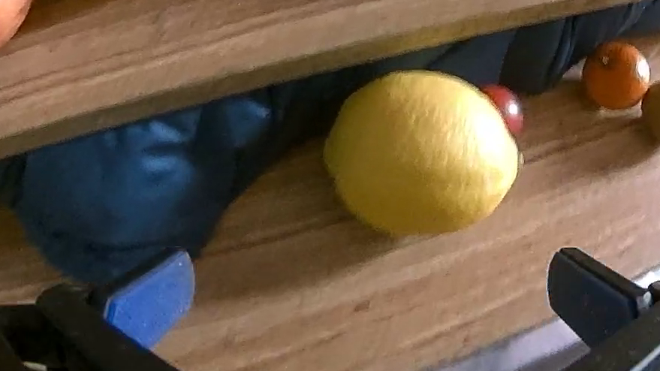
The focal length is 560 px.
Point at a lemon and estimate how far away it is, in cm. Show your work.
Position in the image: (422, 155)
Opposite edges: (338, 194), (499, 113)
Apparent size = √((499 − 338)² + (194 − 113)²) = 180 px
Physical size ≈ 5.7 cm
Depth = focal length × physical size ÷ apparent size = 560 × 5.7 ÷ 180 = 17.7 cm
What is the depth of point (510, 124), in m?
0.209
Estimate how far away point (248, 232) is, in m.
0.197
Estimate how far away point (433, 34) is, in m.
0.169
